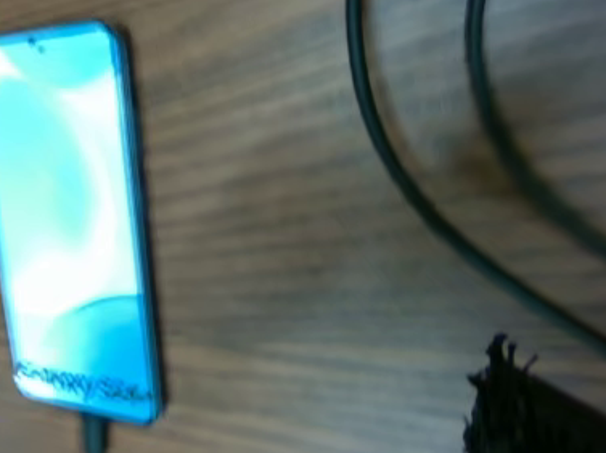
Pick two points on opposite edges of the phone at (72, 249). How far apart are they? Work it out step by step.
Physical span ≈ 15.7 cm
Edge pixels: (43, 28), (94, 413)
Span in pixels = √((94 − 43)² + (413 − 28)²) = 388 px
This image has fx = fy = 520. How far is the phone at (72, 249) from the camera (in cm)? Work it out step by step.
Distance from the camera = focal length × physical span / span in pixels = 520 × 15.7 / 388 = 21.0 cm
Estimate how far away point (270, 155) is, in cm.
17.6
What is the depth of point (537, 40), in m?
0.140
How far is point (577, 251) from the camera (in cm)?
14.6
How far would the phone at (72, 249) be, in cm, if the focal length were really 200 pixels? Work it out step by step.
Distance from the camera = focal length × physical span / span in pixels = 200 × 15.7 / 388 = 8.1 cm
